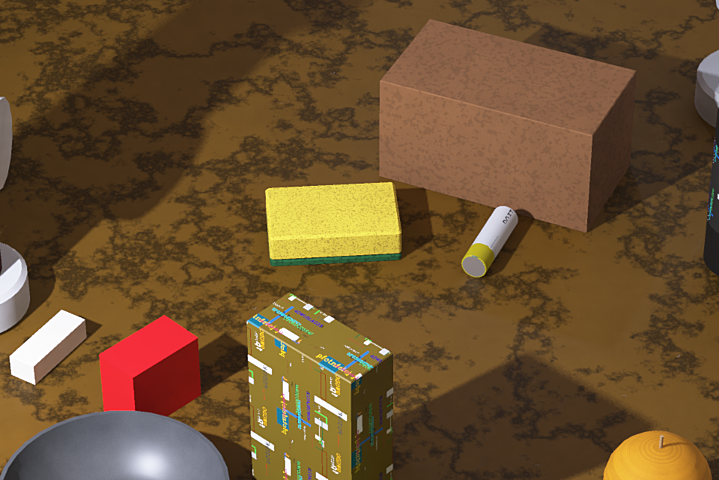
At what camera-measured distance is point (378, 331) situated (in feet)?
6.596

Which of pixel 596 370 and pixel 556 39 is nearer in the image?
pixel 596 370

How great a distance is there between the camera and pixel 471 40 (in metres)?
2.154

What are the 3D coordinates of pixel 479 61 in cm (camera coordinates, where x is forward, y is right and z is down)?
(213.0, 9.7, -14.5)

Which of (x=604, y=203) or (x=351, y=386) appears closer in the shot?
(x=351, y=386)

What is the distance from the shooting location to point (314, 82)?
227.6cm

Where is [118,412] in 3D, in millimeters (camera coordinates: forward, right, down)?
(1870, -171, 123)

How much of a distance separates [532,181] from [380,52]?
0.888 ft

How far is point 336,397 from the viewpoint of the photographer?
1733mm

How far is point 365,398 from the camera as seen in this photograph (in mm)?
1736

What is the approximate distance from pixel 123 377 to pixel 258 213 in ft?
0.915

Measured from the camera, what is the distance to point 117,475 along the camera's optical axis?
1.871 m

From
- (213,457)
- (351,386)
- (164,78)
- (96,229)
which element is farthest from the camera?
(164,78)

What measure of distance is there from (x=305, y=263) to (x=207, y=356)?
13.2 centimetres

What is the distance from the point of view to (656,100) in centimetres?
225.3

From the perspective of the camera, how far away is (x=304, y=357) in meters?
1.738

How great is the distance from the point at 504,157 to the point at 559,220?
0.068m
